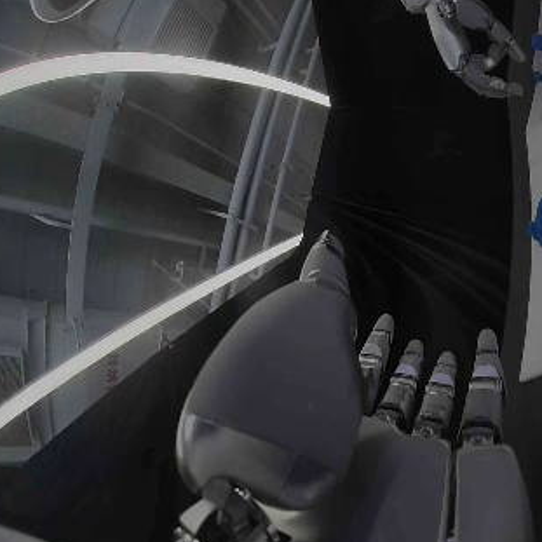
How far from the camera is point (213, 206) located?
2.507 m

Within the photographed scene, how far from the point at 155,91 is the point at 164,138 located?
1.151 feet

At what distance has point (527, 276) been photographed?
0.177 meters

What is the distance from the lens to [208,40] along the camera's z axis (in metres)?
1.949

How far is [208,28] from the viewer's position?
189.8cm

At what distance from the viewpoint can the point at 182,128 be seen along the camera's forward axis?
2041 millimetres

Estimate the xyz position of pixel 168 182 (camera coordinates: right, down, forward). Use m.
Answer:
(-0.990, -0.657, 2.114)

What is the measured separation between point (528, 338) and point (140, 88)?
245.9 cm

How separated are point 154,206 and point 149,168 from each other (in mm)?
290

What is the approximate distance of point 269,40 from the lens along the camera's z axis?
7.615 ft

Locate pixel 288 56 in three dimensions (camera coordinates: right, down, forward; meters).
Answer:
(0.098, -1.867, 2.186)

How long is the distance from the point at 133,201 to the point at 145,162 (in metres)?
0.290

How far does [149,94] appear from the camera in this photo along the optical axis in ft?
5.747

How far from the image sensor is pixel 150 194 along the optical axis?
205.7 centimetres

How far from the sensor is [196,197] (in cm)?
234.5

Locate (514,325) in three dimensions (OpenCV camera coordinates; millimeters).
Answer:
(309, 58, 190)
